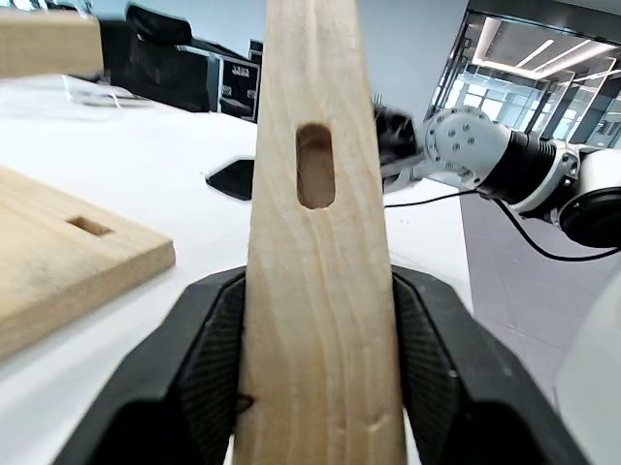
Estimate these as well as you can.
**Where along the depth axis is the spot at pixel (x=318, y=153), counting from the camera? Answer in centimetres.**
9.7

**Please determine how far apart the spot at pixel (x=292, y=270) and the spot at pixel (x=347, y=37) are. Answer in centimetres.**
9.0

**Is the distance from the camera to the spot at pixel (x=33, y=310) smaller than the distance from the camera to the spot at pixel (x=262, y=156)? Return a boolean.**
false

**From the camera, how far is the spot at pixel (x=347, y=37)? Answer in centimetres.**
10.7

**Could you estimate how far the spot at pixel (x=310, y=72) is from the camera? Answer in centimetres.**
9.7

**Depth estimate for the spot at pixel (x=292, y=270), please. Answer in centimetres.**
8.0

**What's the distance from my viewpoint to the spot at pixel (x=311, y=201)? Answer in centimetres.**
9.4

